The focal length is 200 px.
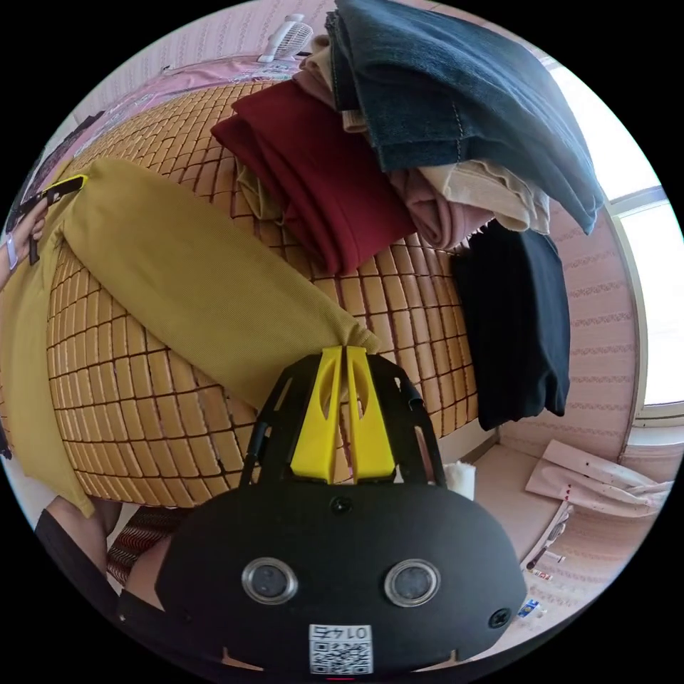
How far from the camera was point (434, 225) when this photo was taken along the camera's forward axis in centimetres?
14.0

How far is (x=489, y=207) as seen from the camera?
0.107m

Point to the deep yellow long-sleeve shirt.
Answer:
(185,277)
